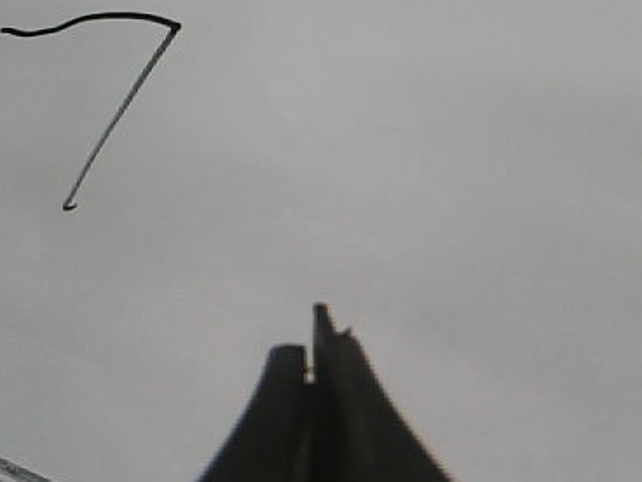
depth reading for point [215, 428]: 417 millimetres
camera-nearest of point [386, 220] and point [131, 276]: point [386, 220]
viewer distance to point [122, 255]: 435 millimetres
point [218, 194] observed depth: 407 millimetres
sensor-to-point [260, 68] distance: 391 millimetres
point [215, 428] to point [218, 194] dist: 111 millimetres
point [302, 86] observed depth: 383 millimetres
